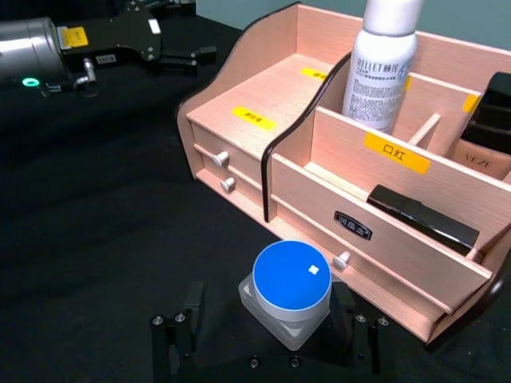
the bright blue lid est. width (centimetres): 5.3
the bright blue lid depth estimate (centimetres): 21.4
